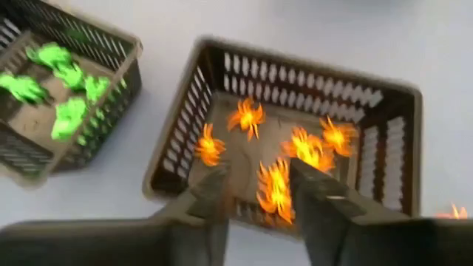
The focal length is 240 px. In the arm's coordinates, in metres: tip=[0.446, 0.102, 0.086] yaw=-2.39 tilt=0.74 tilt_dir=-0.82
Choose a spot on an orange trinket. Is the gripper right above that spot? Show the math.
Orange trinket: at (275, 184)
Going straight down, the gripper lands at: (249, 196)
Gap right in the image ≈ 0.020 m
Gap up in the image ≈ 0.008 m
Image right, in the arm's axes = (cos(yaw), sin(yaw)) = (cos(-2.39), sin(-2.39)) = (-0.731, -0.683)
Image up, in the arm's axes = (-sin(yaw), cos(yaw)) = (0.683, -0.731)
Move = gap right * image right + gap up * image up = 0.020 * (-0.731, -0.683) + 0.008 * (0.683, -0.731) = (-0.009, -0.020) m
New position = tip + move = (0.446, 0.102) + (-0.009, -0.020) = (0.437, 0.082) m
Distance to move = sqrt((-0.009)^2 + (-0.020)^2) = 0.022 m
Lined up (within 0.02 m)? 0.022 >= 0.02, so no
